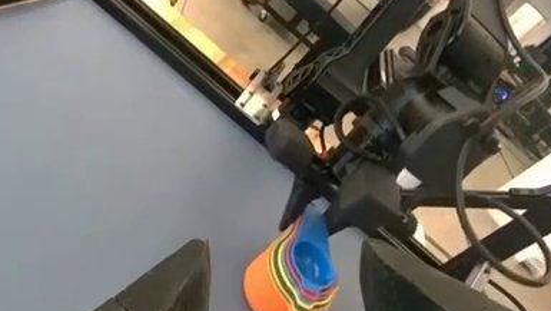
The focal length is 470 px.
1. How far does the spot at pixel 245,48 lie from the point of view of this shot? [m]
Close to 3.300 m.
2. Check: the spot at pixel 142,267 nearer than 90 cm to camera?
Yep.
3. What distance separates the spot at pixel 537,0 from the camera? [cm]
451.2 cm or so.
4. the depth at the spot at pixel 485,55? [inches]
Its depth is about 16.8 in.
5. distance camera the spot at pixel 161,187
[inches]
Its depth is about 19.6 in.
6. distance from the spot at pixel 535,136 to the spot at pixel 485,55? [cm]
About 487.2 cm apart.
